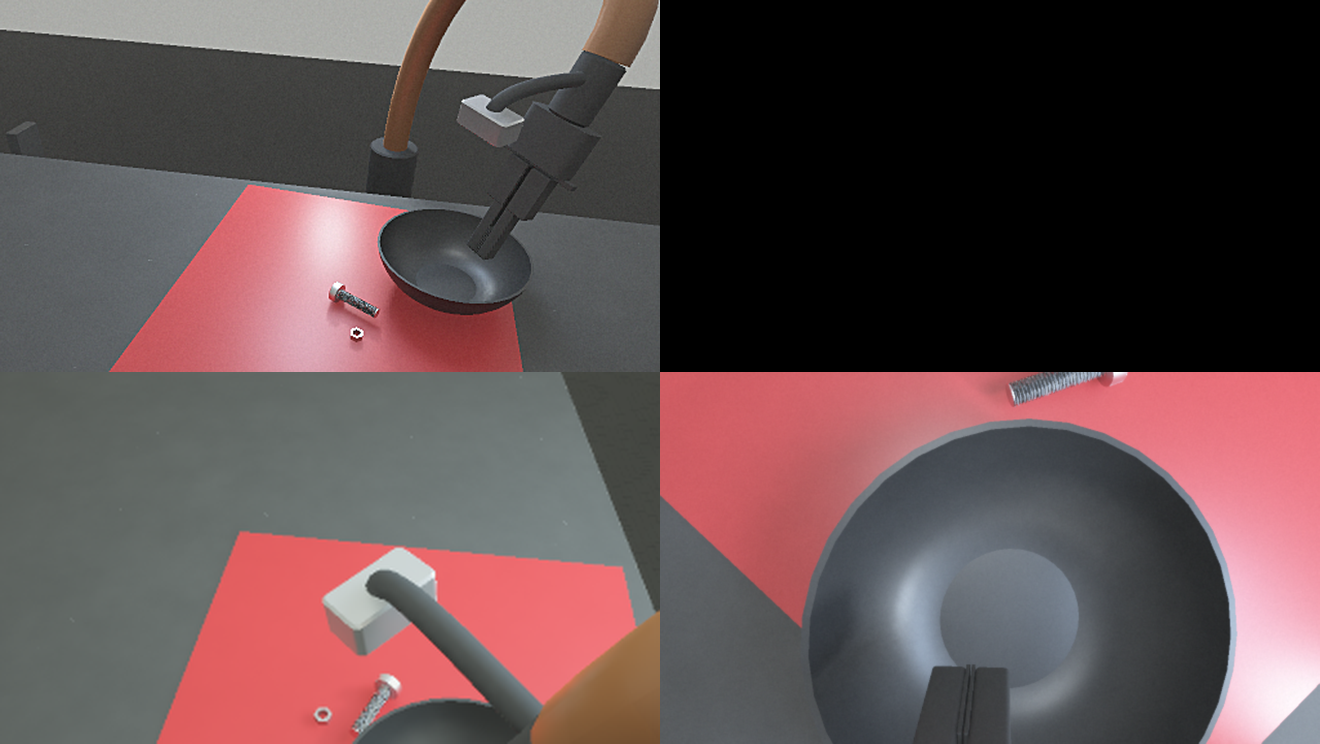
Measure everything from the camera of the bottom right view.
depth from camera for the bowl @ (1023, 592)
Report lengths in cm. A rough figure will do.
23

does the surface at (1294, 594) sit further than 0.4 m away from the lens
Nope

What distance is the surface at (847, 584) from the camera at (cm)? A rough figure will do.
19

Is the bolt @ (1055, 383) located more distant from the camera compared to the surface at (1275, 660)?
Nope

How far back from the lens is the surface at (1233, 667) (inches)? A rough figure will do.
8

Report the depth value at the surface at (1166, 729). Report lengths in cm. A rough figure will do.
21

